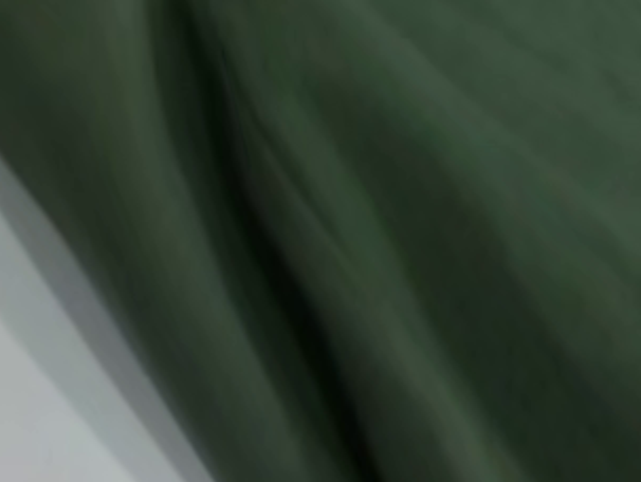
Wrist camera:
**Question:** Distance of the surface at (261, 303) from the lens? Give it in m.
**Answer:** 0.212

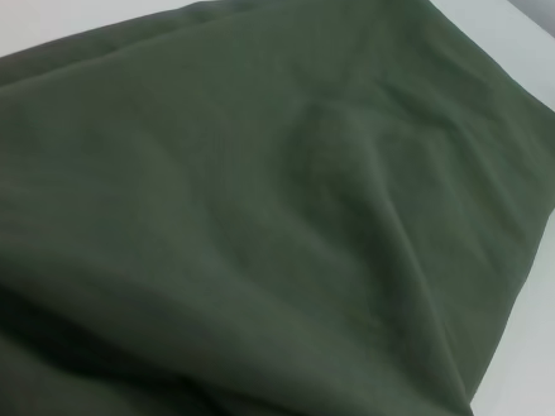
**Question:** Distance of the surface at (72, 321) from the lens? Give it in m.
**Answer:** 0.225

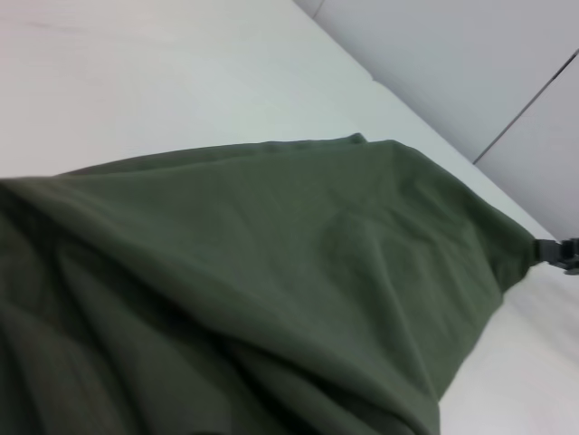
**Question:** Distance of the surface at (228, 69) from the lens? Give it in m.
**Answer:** 0.579

